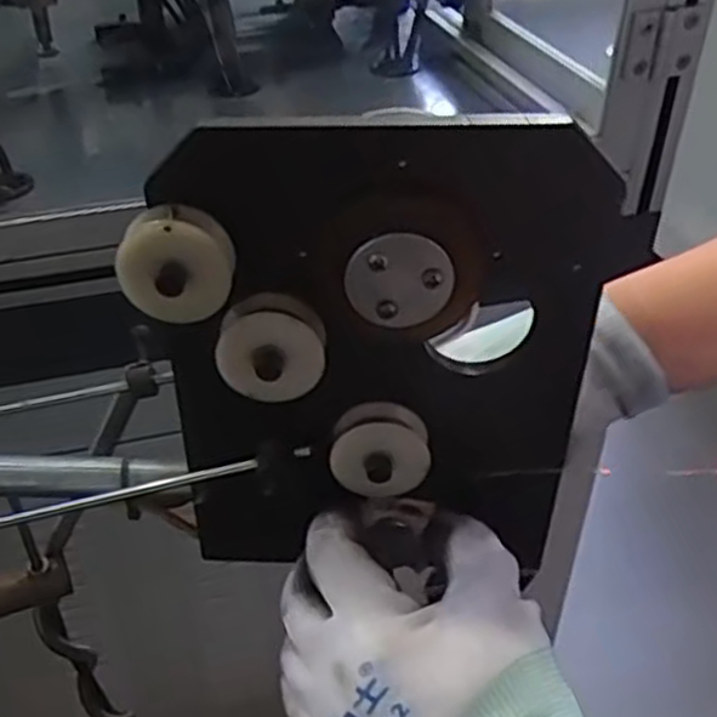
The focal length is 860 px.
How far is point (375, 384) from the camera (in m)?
0.308
